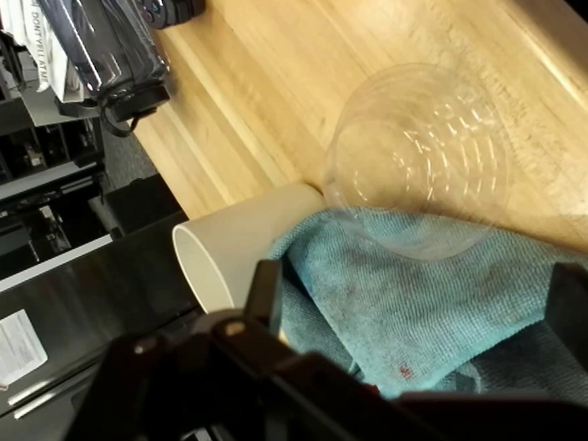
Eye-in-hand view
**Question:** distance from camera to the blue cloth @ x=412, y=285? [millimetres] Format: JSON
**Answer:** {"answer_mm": 272}

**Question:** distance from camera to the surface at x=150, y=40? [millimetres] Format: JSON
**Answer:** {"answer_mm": 563}

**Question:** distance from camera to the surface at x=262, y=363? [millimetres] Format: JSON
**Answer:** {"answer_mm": 100}

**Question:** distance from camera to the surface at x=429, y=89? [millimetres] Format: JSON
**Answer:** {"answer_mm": 274}

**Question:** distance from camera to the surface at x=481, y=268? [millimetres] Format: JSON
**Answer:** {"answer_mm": 256}

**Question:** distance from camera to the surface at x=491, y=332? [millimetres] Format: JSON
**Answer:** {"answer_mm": 225}

